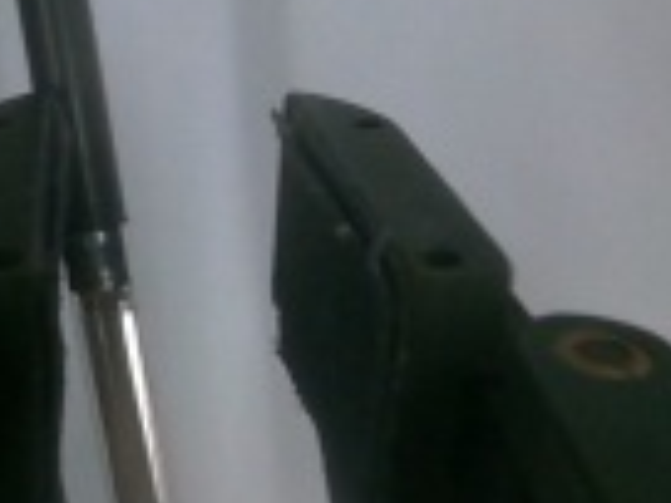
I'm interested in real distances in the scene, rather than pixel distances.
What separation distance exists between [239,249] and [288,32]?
0.033 meters

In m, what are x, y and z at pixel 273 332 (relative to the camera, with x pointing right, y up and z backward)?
(-0.010, -0.012, -0.161)

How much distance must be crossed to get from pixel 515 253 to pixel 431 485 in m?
0.095

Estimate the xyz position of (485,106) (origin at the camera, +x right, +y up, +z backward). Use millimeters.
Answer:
(22, 22, -168)

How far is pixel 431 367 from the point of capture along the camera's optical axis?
75 millimetres

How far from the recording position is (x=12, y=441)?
0.242 ft

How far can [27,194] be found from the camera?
0.081m

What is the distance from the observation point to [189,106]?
0.515 ft

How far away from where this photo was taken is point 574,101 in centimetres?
17.2

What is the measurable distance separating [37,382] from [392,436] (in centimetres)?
2.4

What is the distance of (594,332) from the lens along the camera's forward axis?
2.96 inches

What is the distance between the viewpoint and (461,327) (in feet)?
0.243

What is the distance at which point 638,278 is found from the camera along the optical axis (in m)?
0.175

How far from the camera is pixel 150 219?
0.156m

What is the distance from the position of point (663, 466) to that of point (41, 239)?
4.2 centimetres

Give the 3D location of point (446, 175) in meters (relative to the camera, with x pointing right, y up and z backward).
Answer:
(0.015, 0.012, -0.167)
